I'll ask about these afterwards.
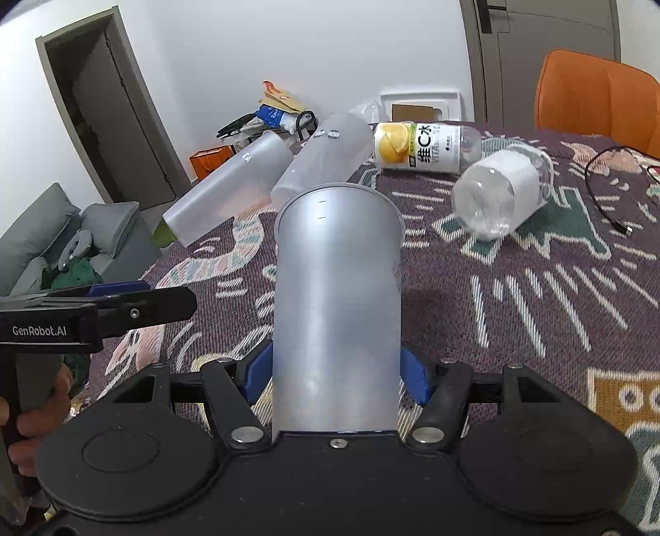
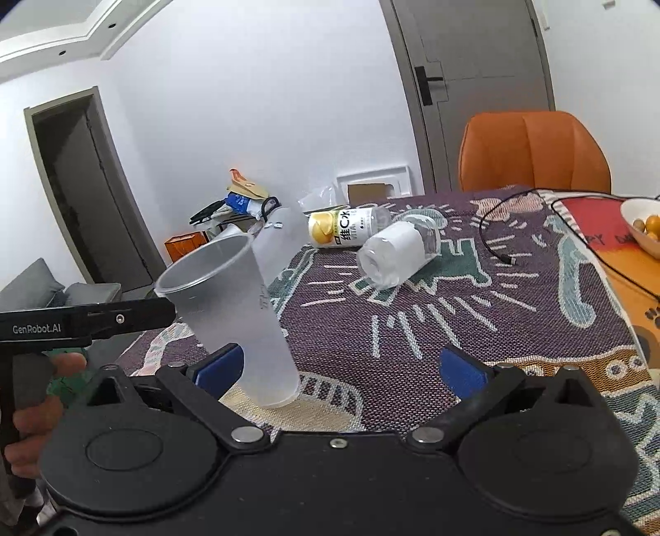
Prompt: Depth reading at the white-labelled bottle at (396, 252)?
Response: ~34.0 cm

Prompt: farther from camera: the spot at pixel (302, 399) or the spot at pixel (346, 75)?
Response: the spot at pixel (346, 75)

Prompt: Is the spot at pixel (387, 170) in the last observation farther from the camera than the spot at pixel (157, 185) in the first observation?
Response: no

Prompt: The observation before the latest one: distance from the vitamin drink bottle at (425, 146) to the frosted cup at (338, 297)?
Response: ~26.5 cm

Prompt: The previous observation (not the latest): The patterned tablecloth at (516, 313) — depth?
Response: ~19.1 cm

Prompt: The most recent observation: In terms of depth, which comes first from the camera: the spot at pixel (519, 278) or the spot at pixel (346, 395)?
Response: the spot at pixel (346, 395)

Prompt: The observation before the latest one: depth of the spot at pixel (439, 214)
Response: ~28.8 cm

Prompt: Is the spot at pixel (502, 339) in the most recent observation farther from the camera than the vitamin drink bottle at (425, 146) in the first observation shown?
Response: no

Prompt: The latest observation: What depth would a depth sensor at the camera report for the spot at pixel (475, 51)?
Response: ~119.7 cm

